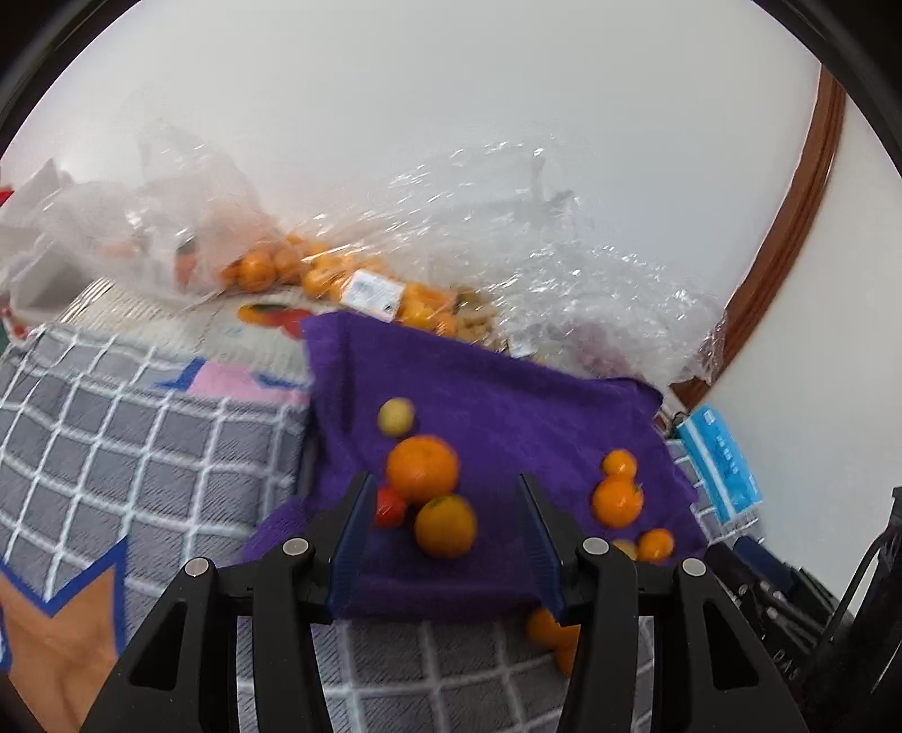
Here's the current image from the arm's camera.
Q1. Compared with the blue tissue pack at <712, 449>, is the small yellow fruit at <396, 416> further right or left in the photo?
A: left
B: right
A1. A: left

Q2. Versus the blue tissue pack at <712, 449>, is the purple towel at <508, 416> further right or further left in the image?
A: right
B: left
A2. B: left

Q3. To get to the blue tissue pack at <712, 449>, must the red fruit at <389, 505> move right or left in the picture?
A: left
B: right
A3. B: right

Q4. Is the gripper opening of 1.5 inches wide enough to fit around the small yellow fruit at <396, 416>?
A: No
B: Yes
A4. B: Yes

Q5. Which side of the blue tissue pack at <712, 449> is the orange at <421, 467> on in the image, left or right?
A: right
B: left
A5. B: left

